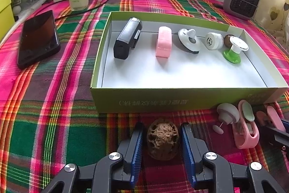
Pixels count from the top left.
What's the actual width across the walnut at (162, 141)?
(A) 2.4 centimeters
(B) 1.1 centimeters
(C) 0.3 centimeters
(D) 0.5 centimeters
(A) 2.4 centimeters
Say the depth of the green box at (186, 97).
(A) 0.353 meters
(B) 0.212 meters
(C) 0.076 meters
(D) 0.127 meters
(D) 0.127 meters
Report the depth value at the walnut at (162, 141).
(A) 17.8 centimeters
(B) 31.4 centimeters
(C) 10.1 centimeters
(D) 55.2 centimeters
(C) 10.1 centimeters
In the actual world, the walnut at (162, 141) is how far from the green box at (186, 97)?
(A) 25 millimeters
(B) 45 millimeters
(B) 45 millimeters
